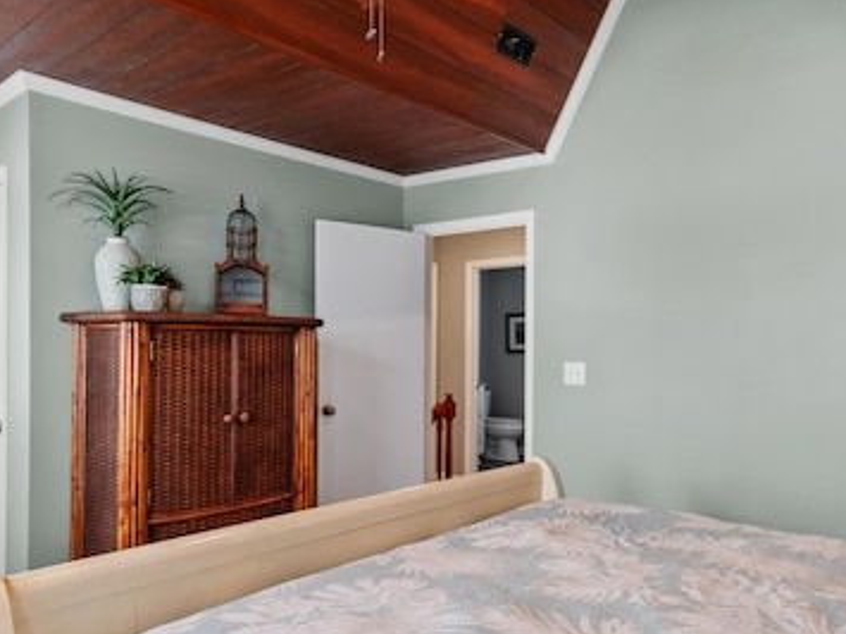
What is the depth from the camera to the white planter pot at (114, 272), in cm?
284.8
